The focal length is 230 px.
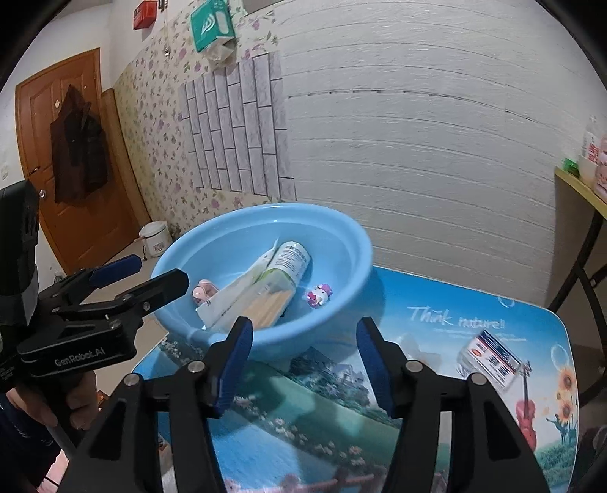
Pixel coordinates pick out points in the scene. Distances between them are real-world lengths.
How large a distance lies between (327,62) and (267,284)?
68.4 centimetres

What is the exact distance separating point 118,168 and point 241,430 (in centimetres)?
221.6

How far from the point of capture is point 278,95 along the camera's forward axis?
25.80 inches

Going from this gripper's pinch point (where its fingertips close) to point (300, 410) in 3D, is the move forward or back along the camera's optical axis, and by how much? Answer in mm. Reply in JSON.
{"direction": "forward", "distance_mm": 60}

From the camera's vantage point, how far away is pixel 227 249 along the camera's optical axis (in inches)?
13.63

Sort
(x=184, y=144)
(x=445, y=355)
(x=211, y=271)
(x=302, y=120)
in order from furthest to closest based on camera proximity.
(x=184, y=144) > (x=302, y=120) > (x=211, y=271) > (x=445, y=355)

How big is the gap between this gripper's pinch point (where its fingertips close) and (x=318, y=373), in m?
0.12

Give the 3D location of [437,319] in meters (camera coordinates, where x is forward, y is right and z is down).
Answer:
(0.261, 0.174, 0.076)

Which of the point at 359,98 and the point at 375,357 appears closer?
the point at 375,357

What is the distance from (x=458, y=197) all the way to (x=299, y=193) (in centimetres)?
56.8

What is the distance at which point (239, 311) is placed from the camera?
0.25 m

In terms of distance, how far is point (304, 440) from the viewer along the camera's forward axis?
0.539 feet

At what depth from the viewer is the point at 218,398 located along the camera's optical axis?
0.06 meters

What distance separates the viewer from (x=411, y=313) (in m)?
0.28

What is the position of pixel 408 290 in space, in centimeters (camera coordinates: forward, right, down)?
(31.0, 15.0, 4.3)

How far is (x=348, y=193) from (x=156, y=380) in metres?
0.78

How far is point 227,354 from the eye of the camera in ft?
0.27

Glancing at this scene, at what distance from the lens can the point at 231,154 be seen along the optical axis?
91.3 centimetres

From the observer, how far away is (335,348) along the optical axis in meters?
0.25

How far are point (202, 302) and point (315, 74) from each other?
0.71 meters

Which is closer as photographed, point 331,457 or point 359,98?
point 331,457

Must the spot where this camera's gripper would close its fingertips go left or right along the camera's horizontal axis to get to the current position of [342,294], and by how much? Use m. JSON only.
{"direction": "right", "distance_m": 0.029}

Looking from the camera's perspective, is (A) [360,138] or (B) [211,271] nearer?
(B) [211,271]

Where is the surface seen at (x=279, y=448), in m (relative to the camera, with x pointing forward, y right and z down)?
(0.158, -0.022, 0.169)

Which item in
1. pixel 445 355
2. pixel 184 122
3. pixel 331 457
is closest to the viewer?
pixel 331 457

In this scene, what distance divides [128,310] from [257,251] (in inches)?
10.87

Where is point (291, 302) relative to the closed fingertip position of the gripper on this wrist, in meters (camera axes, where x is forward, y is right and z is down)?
(0.182, -0.018, 0.020)
